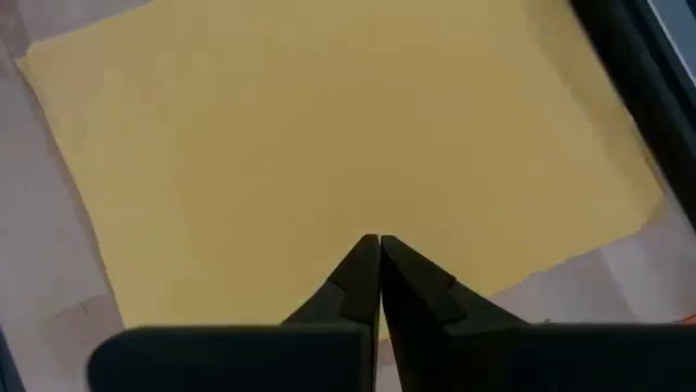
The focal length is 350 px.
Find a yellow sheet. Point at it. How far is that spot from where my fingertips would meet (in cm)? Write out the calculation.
Where the fingertips would meet: at (382, 257), depth: about 10.9 cm
Yellow sheet: at (326, 142), depth: about 19.9 cm
Forward = object depth - fingertip depth = 19.9 - 10.9 = 9.0 cm
Right of the fingertips: about -2.2 cm
Down from the fingertips: about -4.9 cm
Straight-line distance = sqrt(forward^2 + right^2 + down^2) = sqrt(9.0^2 + (-2.2)^2 + (-4.9)^2) = 10.5 cm
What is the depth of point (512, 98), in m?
0.20
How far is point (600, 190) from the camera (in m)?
0.19
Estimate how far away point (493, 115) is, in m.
0.20
